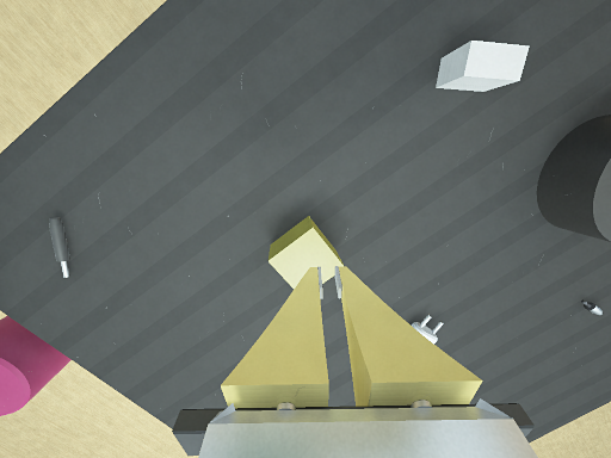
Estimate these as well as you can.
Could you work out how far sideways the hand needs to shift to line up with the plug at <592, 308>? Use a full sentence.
The off-center distance of the plug at <592, 308> from the gripper centerline is 33.7 cm right.

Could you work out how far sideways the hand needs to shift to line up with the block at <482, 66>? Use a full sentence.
The off-center distance of the block at <482, 66> from the gripper centerline is 11.7 cm right.

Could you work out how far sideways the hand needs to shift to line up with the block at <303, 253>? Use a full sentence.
The off-center distance of the block at <303, 253> from the gripper centerline is 1.4 cm left.

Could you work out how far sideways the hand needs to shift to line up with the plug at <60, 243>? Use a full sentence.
The off-center distance of the plug at <60, 243> from the gripper centerline is 23.4 cm left.

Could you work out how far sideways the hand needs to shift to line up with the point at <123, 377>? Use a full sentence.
The off-center distance of the point at <123, 377> from the gripper centerline is 22.3 cm left.

